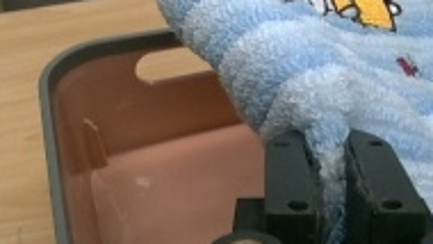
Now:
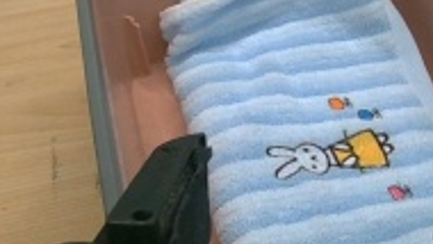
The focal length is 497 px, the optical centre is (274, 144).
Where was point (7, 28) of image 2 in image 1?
out of view
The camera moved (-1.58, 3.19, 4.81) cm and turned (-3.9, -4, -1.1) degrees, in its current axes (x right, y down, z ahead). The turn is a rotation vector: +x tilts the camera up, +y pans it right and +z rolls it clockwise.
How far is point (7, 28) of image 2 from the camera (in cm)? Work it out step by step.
In image 1: out of view, so can't triangulate
Estimated depth: about 33.0 cm
